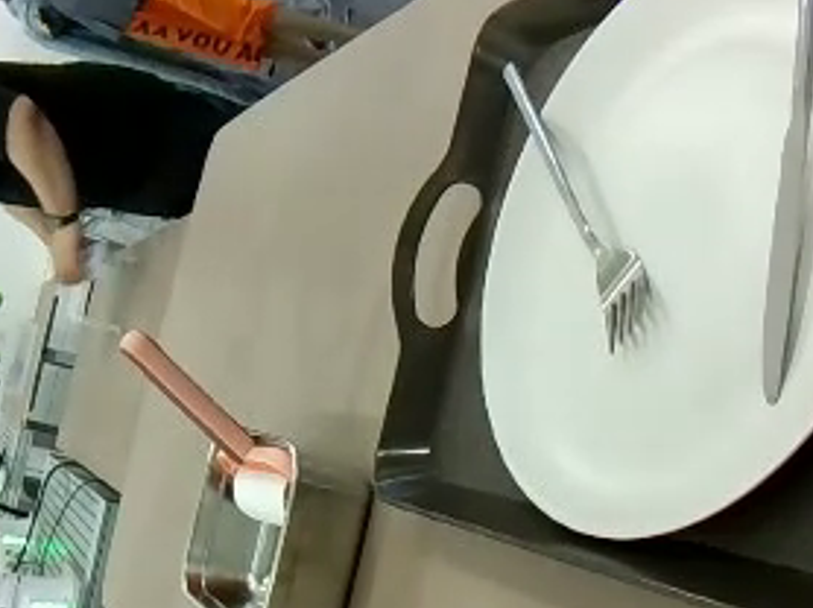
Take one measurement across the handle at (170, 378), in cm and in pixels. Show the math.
Actual size ≈ 11.0 cm
Edges: (124, 334), (248, 454)
Size in the image = sqrt((248 - 124)^2 + (454 - 334)^2) = 173 px
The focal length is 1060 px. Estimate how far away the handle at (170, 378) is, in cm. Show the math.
Depth = focal length * actual size / size in the image = 1060 * 11.0 / 173 = 67.4 cm
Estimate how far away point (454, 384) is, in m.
0.577
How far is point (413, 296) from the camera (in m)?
0.654
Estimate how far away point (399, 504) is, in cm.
55.8
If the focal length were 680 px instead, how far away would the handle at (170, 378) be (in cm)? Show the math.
Depth = focal length * actual size / size in the image = 680 * 11.0 / 173 = 43.2 cm
